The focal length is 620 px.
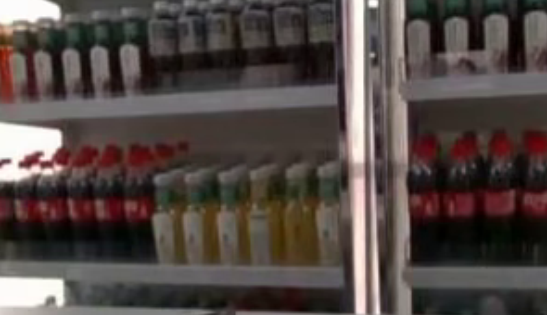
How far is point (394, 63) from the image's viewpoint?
1.144m

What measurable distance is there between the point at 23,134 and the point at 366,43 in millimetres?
1493

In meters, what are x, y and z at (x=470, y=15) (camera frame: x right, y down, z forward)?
(0.376, -0.270, 1.146)

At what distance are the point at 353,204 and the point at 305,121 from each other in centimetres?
55.0

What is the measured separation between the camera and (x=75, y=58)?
4.665 feet

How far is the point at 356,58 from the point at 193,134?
726mm

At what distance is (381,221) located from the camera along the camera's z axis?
1.087m

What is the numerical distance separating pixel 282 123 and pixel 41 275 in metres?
0.662

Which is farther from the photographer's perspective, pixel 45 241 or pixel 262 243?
pixel 45 241

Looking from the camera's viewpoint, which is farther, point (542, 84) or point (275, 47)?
point (275, 47)

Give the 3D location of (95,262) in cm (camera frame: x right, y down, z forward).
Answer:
(-37.9, 22.8, 137.3)

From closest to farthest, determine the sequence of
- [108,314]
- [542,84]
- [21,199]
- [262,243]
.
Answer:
[108,314], [542,84], [262,243], [21,199]

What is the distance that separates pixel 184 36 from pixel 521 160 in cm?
73.3

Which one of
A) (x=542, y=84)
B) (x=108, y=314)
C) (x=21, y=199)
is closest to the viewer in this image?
(x=108, y=314)

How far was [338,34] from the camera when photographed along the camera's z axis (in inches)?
41.48

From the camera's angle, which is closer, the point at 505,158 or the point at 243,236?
the point at 505,158

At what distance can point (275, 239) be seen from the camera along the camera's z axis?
124.8 centimetres

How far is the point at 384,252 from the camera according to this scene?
3.635 ft

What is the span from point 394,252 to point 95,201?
26.16 inches

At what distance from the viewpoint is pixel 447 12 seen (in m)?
1.148

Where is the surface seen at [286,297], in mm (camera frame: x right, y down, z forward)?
(33, 319, 1396)

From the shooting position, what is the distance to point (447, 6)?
1.148 metres

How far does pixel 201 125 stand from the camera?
1660mm
